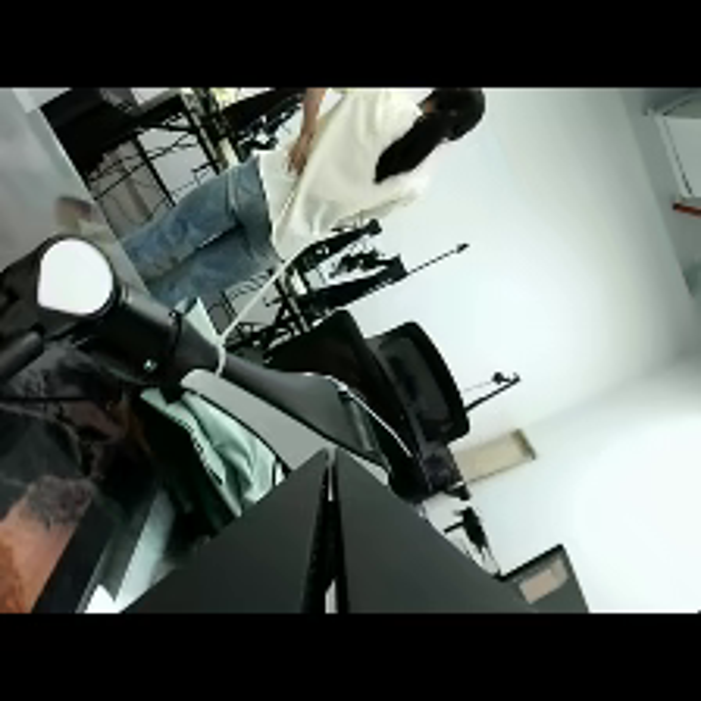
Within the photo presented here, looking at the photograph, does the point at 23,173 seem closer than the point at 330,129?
Yes

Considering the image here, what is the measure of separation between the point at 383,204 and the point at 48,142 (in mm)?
1620

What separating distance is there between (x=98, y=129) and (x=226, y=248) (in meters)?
0.722

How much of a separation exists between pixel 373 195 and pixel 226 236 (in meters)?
0.529

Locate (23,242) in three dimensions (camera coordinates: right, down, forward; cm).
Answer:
(-35.2, -14.0, 87.3)

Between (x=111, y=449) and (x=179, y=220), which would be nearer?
(x=111, y=449)

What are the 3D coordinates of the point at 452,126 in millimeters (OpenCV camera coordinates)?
(403, -757, 2410)

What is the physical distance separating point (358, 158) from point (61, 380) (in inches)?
72.38

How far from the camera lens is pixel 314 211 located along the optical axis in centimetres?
254.1

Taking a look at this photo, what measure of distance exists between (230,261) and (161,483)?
1.757 meters

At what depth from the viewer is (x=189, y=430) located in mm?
921

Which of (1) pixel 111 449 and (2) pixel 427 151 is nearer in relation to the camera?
(1) pixel 111 449

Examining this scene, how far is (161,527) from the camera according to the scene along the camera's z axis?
2.959 feet

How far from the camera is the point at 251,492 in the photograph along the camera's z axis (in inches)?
39.66

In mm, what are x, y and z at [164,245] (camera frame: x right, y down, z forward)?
(-560, -404, 2596)

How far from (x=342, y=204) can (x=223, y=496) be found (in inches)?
68.14

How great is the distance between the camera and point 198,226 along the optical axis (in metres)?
2.557

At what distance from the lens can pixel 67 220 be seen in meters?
1.040

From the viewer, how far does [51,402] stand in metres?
0.781

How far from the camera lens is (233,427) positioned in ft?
3.252

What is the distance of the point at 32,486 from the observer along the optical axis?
68.6 centimetres
